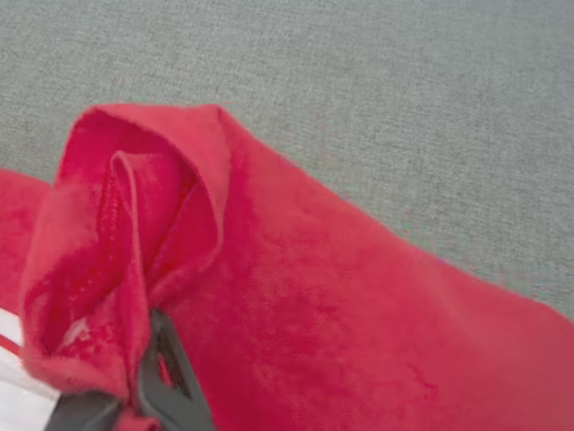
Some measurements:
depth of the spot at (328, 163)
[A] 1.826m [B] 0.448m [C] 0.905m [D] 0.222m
[D] 0.222m

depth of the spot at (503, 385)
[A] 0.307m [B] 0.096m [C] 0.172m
[C] 0.172m

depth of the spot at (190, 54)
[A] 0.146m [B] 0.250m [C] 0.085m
[B] 0.250m

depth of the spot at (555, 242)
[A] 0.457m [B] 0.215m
[B] 0.215m

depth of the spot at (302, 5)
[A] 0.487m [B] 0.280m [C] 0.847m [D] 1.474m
[B] 0.280m

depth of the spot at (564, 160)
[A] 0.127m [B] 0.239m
[B] 0.239m

